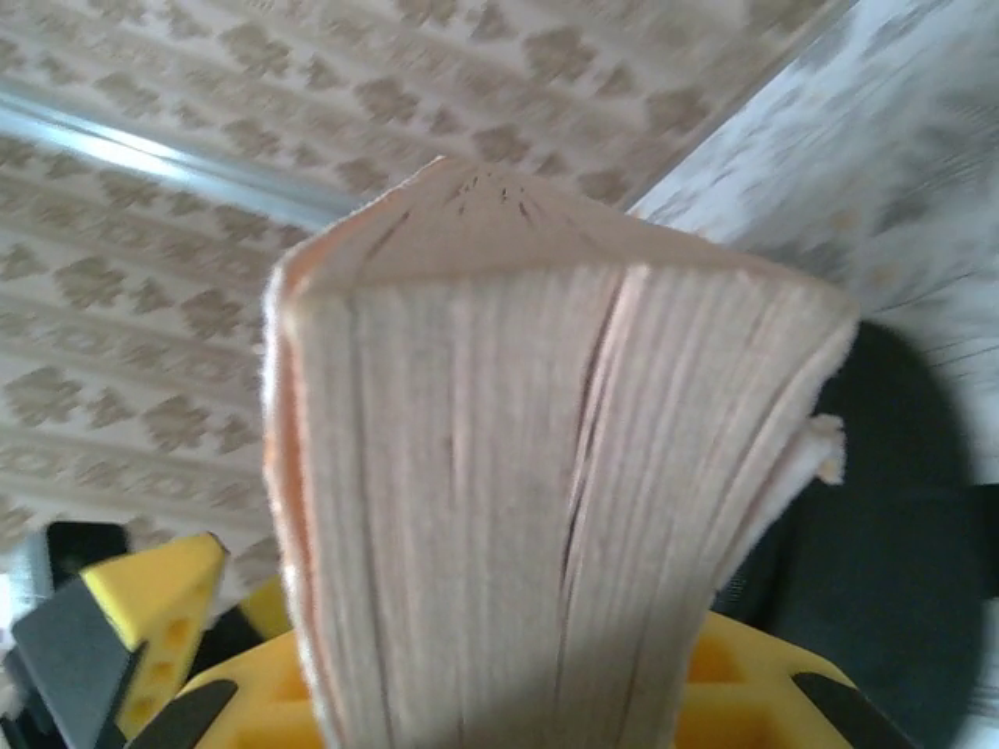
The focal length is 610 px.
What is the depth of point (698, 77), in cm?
57.5
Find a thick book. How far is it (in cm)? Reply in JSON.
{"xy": [539, 398], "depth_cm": 5.1}
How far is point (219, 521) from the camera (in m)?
0.689
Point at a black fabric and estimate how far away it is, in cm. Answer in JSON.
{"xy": [868, 576], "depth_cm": 27.8}
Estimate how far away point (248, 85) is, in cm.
65.6
